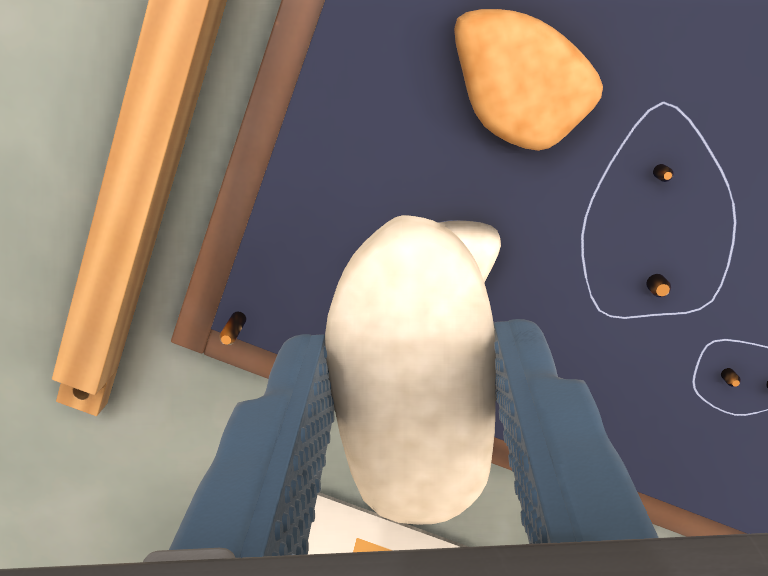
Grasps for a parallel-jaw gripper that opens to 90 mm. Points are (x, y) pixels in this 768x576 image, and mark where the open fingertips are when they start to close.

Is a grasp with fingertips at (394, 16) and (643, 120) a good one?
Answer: Yes

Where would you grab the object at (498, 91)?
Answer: [[450, 141], [581, 1]]

